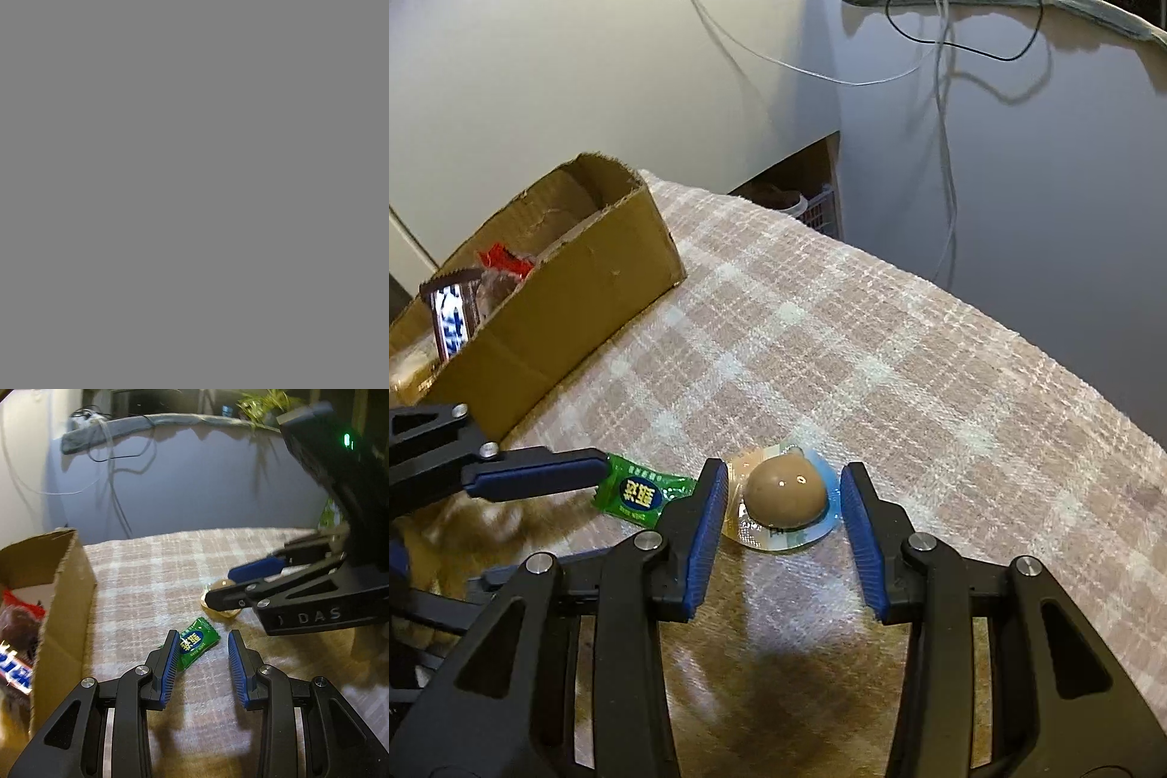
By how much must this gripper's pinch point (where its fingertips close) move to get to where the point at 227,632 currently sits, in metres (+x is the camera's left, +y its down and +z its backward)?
(-0.021, 0.003, -0.018)

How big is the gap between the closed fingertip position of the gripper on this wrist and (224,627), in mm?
28

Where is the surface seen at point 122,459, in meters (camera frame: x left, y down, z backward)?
(0.226, -0.378, -0.439)

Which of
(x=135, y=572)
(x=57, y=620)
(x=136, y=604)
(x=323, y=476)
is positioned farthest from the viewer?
(x=135, y=572)

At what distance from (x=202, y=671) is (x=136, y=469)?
580mm

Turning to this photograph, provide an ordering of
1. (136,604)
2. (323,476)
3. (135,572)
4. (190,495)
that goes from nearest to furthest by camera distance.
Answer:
(323,476), (136,604), (135,572), (190,495)

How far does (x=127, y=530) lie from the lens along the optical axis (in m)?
0.626

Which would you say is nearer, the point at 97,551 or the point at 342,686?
the point at 342,686

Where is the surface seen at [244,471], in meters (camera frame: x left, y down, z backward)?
(-0.172, -0.396, -0.546)

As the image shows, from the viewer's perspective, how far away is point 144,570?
7.55 inches

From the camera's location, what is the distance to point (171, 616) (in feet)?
0.511

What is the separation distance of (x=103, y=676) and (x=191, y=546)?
173 mm

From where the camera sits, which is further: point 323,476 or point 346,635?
point 346,635

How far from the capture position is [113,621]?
149 mm

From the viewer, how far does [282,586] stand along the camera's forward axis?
9.1 centimetres

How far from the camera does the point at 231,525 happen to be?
704 mm

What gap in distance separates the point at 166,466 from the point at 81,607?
1.735 ft

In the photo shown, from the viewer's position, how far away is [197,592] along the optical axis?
17.6cm

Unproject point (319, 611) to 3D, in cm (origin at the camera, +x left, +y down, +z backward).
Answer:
(-5.1, 1.1, -6.2)

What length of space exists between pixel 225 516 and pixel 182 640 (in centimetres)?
62.8

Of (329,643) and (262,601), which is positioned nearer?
(262,601)

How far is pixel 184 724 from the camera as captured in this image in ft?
0.319

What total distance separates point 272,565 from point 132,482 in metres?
0.544

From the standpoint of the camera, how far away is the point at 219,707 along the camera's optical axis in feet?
0.348

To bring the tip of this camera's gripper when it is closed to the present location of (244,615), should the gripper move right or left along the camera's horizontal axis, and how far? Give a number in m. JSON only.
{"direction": "right", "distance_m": 0.039}

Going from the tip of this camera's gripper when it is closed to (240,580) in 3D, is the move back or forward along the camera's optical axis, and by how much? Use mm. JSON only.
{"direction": "forward", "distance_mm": 38}

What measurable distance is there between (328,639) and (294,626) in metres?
0.117
